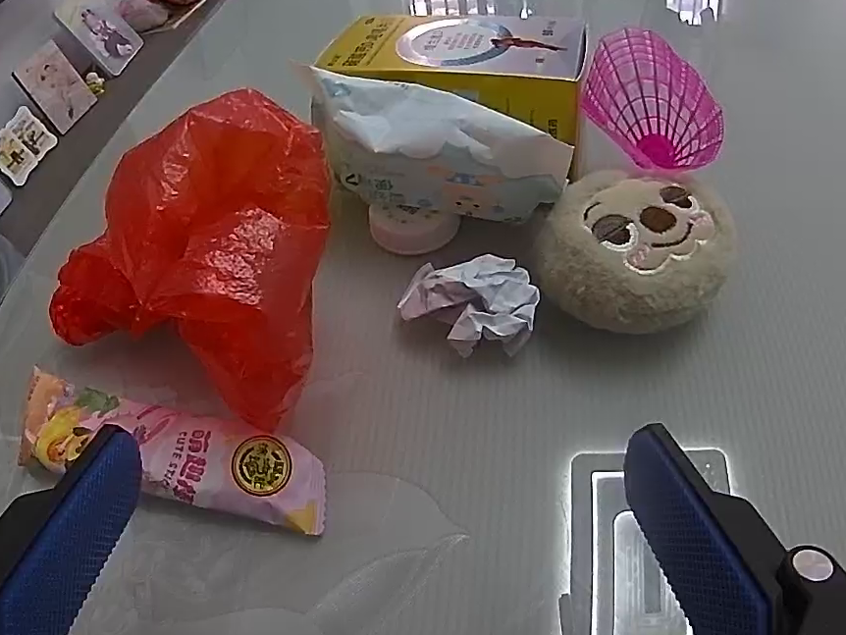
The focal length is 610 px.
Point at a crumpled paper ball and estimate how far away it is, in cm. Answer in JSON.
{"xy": [474, 302], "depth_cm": 20.9}
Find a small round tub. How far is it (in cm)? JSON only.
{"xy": [410, 229], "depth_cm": 25.3}
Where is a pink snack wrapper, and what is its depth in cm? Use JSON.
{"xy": [185, 464], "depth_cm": 18.4}
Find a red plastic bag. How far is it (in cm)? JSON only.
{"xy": [214, 238], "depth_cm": 14.6}
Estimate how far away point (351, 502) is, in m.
0.190
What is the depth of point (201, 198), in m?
0.150
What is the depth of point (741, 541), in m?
0.070
